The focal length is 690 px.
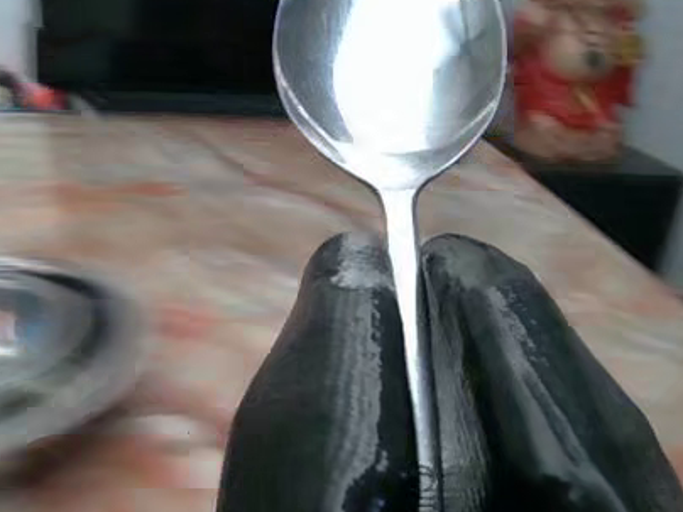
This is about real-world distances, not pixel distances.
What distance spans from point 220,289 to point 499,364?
417 mm

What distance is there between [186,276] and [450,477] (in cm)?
43.8

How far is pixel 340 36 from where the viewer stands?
0.121 m

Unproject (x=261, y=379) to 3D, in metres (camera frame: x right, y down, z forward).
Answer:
(-0.008, 0.012, 0.066)

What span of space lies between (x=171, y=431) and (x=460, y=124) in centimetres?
24.7

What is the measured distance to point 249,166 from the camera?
808mm

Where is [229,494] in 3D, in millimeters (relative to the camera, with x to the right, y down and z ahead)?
(-10, 22, 60)

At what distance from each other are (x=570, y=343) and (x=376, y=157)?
5.5 centimetres

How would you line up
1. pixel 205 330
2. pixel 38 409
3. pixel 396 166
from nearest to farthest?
pixel 396 166 → pixel 38 409 → pixel 205 330

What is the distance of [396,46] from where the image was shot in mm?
120

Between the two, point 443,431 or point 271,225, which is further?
point 271,225

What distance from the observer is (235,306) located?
448 millimetres

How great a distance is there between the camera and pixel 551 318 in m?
0.072

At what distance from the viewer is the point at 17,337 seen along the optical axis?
0.317 meters

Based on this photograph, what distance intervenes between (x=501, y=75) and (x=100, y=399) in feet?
0.755

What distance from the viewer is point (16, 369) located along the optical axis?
290 millimetres

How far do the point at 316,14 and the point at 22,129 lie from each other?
906 mm

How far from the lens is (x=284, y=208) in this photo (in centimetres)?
65.4

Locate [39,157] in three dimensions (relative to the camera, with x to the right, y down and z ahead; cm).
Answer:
(-36.3, -11.8, 80.6)

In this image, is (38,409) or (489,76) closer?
(489,76)

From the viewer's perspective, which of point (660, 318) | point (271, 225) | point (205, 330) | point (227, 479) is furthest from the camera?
point (271, 225)

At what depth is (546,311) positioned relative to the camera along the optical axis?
0.073 metres

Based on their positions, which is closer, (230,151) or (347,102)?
(347,102)
